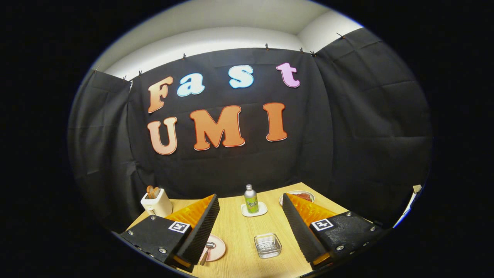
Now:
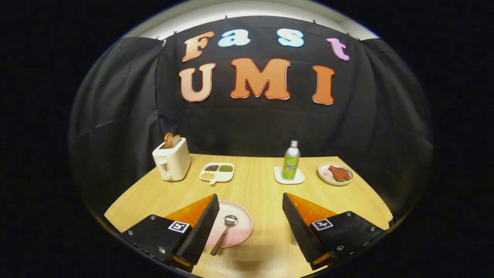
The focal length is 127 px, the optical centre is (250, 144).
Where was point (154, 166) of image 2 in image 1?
[143, 209]
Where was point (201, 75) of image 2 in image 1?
[166, 129]
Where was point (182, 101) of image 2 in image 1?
[154, 154]
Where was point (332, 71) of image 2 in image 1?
[282, 105]
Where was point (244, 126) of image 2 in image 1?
[210, 172]
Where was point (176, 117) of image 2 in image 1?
[153, 167]
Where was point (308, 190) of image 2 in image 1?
[271, 218]
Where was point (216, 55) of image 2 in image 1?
[176, 106]
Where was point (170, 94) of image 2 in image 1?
[143, 145]
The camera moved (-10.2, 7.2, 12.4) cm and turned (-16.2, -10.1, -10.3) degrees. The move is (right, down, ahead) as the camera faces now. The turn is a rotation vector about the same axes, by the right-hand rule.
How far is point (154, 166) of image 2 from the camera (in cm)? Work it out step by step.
In image 1: (143, 209)
Lens distortion: too large to triangulate
Depth: about 87.3 cm
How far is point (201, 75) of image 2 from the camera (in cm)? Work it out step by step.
In image 1: (166, 129)
Lens distortion: too large to triangulate
Depth: about 68.7 cm
